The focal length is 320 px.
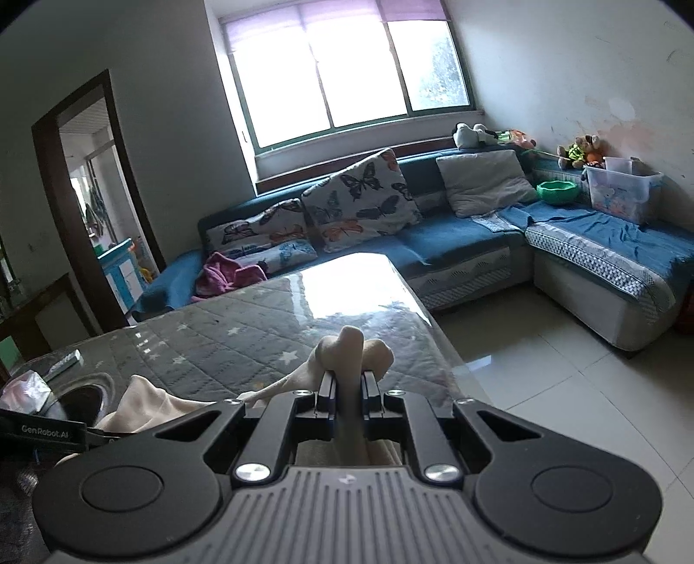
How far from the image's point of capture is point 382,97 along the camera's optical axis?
240.6cm

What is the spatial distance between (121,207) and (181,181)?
8.367 feet

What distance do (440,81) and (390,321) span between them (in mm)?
2968

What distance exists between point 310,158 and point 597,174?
2.09 m

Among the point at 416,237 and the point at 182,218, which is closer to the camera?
the point at 416,237

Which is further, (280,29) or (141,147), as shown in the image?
(280,29)

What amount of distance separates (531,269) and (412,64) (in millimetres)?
2170

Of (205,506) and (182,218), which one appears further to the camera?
(182,218)

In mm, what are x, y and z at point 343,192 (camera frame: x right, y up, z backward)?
(-29, 634, -1797)

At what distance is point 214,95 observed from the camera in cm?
160.7

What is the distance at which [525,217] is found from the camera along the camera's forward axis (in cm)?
147.0

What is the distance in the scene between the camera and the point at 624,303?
2.839 feet

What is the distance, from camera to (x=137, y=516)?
38 millimetres

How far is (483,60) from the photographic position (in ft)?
6.55

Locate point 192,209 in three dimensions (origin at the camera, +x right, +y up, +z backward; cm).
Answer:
(-103.0, 60.7, -188.8)

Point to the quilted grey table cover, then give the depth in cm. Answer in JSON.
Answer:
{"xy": [225, 334], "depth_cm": 47.9}

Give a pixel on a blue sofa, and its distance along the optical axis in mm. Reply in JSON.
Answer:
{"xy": [433, 238], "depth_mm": 1573}

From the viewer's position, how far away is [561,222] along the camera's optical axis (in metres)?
1.29

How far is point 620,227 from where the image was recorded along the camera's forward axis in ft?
3.58
